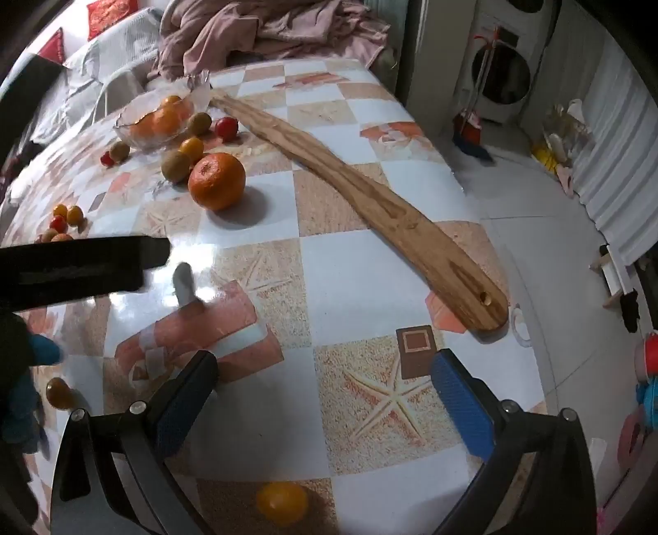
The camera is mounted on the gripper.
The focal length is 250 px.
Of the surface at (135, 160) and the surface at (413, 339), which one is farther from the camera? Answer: the surface at (135, 160)
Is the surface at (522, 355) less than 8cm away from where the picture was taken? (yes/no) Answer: no
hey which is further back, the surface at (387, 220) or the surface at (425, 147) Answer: the surface at (425, 147)
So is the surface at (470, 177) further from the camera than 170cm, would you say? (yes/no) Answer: no
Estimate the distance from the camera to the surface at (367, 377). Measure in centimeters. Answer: ~10.7cm
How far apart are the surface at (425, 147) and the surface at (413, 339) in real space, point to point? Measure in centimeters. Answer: ~17.0cm
